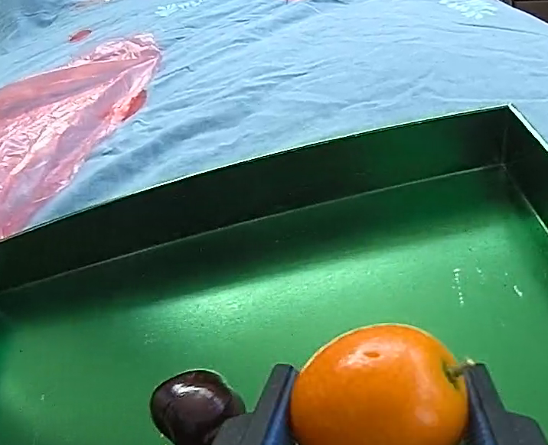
From the camera, how far is the orange @ (379, 404) (m)?
=> About 0.088 m
The point at (240, 68) and the point at (32, 180): which one is nearer to the camera?
=> The point at (32, 180)
How much further from the lens than the point at (340, 197) is the point at (80, 189) (m)?
=> About 0.069 m
Estimate depth: the point at (547, 102). Answer in m.
=> About 0.235 m
